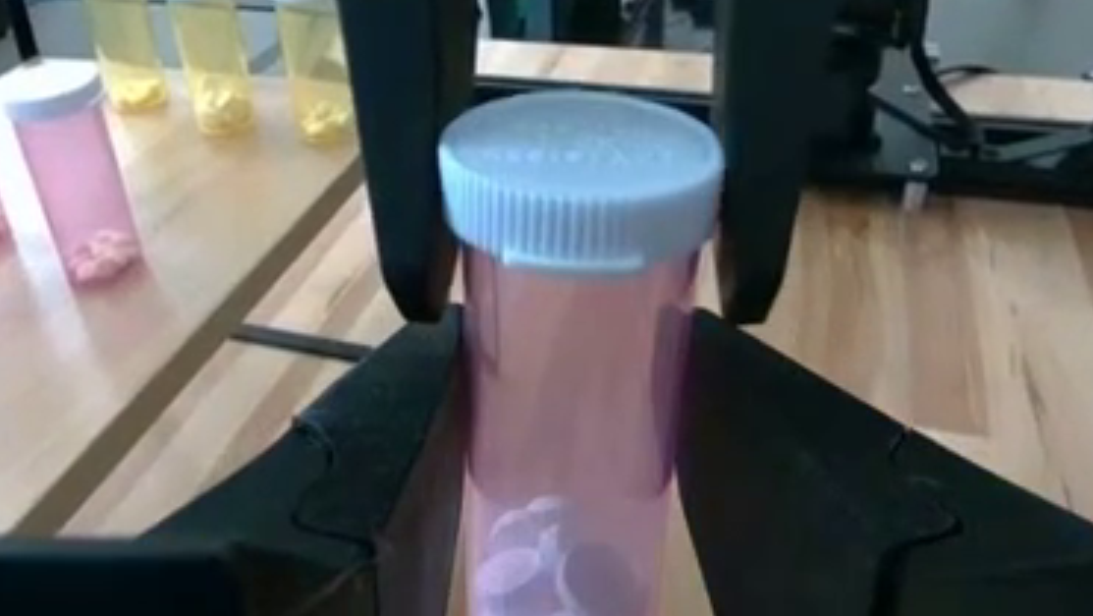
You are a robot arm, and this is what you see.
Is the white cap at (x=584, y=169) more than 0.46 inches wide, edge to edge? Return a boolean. True
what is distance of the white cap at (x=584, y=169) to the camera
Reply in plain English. Looking through the camera, the white cap at (x=584, y=169) is about 0.093 meters away.
